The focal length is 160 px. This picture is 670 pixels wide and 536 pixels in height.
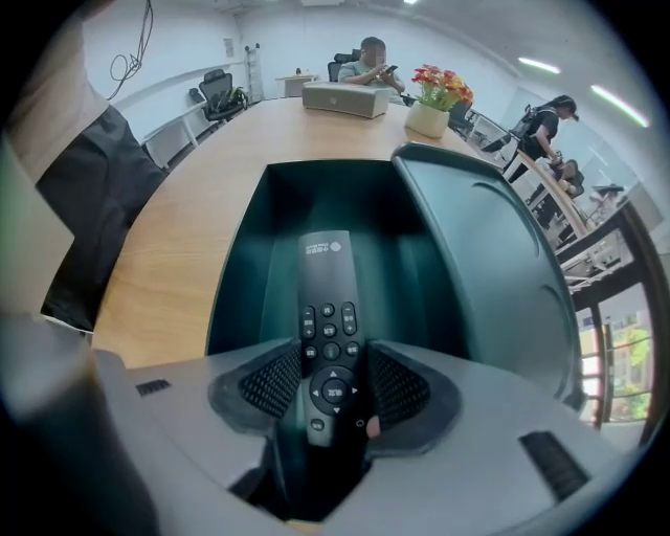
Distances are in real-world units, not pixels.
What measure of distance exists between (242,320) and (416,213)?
0.466ft

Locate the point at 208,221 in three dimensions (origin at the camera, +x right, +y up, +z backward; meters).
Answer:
(-0.160, 0.055, -0.165)

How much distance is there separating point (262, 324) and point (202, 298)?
0.07m

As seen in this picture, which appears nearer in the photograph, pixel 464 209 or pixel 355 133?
pixel 464 209

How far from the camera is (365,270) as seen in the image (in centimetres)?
14.1

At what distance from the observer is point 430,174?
0.10 meters

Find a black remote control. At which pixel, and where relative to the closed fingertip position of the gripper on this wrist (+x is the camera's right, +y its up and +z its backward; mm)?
(327, 305), offset (2, 27, 5)

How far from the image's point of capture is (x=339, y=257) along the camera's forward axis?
10.8 centimetres

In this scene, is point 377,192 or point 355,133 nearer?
point 377,192

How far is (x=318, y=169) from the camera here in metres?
0.13

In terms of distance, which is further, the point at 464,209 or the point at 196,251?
the point at 196,251

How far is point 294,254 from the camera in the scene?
0.485 ft

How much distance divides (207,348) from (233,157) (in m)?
0.32

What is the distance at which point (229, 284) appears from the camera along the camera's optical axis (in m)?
0.09

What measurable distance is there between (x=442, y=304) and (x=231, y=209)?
23.2 cm

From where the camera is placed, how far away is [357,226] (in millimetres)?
160

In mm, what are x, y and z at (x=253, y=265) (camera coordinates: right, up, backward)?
(-63, 0, -115)

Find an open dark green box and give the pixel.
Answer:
(252, 242)

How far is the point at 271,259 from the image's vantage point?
14.6 centimetres
